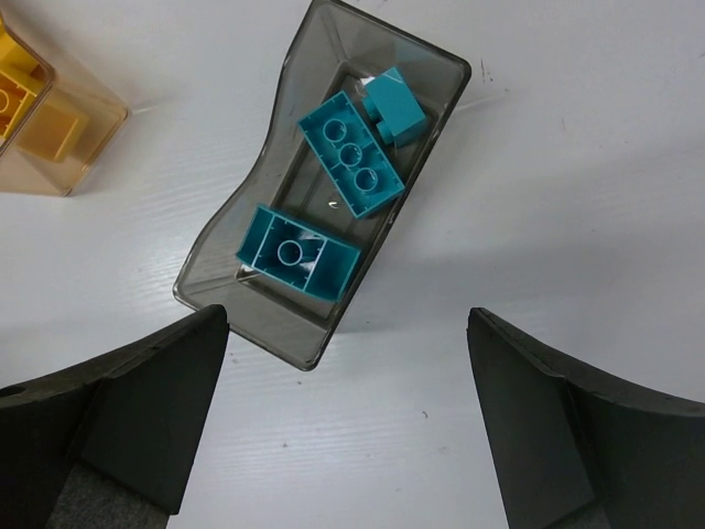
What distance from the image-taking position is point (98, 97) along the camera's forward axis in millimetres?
247

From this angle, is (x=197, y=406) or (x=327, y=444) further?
(x=327, y=444)

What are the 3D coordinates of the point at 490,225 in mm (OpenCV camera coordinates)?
(75, -21, 254)

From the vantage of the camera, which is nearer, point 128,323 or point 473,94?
point 473,94

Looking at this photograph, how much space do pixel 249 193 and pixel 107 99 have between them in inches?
4.47

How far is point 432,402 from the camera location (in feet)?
0.865

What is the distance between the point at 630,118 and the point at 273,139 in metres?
0.200

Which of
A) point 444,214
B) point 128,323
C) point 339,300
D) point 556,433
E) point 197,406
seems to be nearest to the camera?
point 556,433

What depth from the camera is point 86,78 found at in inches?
10.21

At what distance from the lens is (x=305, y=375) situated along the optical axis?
0.271 meters

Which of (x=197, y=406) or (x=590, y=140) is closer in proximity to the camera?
(x=197, y=406)

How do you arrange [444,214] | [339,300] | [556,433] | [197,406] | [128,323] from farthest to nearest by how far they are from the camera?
[128,323], [444,214], [339,300], [197,406], [556,433]

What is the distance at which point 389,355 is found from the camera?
0.868ft

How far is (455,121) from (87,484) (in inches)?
9.38

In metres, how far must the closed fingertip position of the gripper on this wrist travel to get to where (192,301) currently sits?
0.100

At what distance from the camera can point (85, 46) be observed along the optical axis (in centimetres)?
27.5

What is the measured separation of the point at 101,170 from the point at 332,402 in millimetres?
211

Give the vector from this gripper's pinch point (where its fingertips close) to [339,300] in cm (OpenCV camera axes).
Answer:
(-0.6, 0.2, 8.7)

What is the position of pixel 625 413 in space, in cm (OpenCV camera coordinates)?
(3.7, 2.1, 6.0)

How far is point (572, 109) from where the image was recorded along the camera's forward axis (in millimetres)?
246

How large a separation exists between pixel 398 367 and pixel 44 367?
0.239m

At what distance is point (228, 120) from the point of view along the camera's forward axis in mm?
267

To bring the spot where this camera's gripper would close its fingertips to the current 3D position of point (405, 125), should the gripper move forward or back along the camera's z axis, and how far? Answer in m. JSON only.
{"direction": "forward", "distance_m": 0.073}

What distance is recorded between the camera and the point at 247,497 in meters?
0.280

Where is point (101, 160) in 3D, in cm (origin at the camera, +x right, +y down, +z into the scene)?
(-16.9, -6.5, 27.8)

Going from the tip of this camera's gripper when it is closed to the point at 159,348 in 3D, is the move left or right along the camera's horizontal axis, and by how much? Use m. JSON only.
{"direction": "left", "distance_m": 0.042}
